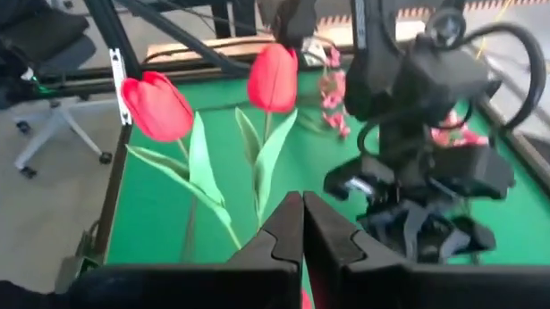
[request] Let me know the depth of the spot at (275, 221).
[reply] 0.078 m
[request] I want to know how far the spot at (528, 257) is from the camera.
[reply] 0.420 m
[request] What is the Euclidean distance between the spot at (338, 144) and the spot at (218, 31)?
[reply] 0.518 m
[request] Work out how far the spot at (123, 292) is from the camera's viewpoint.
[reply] 0.034 m
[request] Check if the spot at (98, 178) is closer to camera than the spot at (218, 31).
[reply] no
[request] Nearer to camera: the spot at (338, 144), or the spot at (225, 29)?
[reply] the spot at (338, 144)
